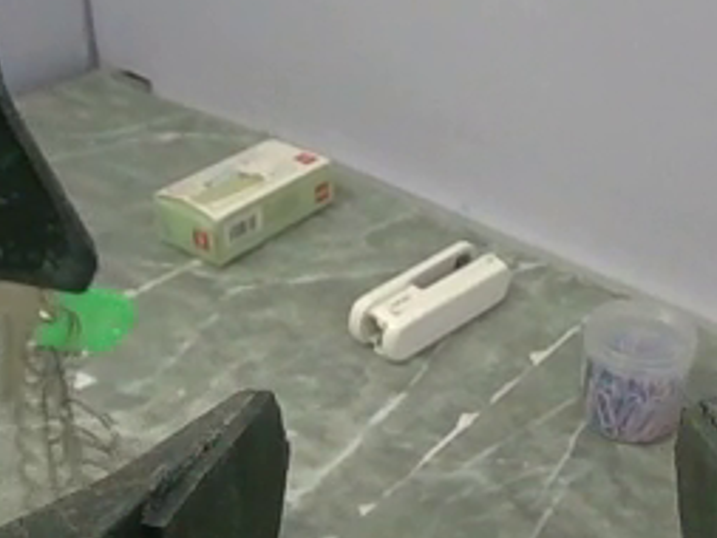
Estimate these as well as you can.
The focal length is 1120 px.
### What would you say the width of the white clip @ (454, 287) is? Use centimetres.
4.4 cm

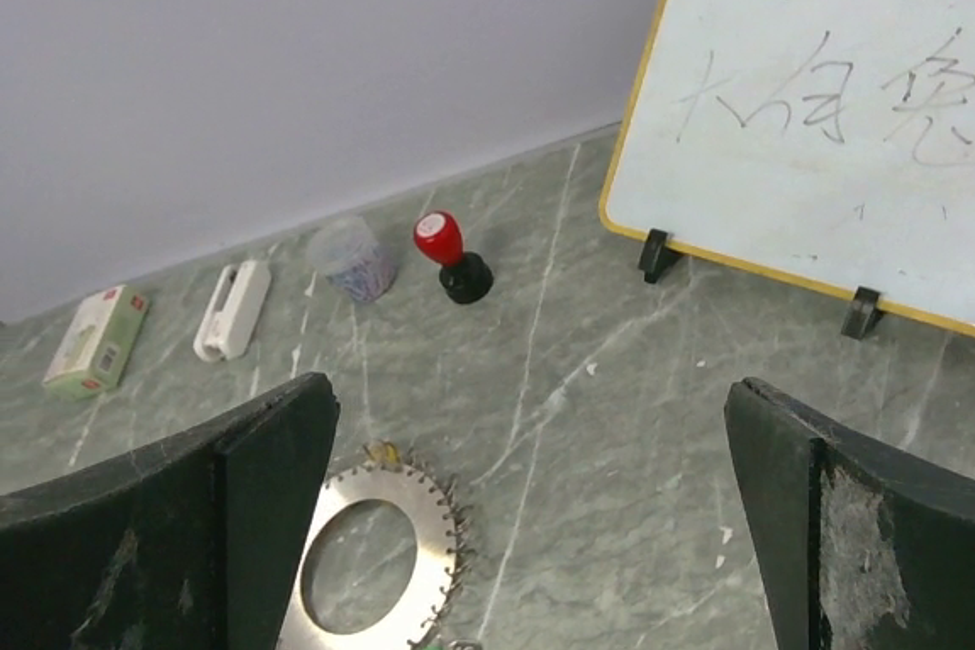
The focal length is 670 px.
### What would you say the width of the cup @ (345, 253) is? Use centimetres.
5.1 cm

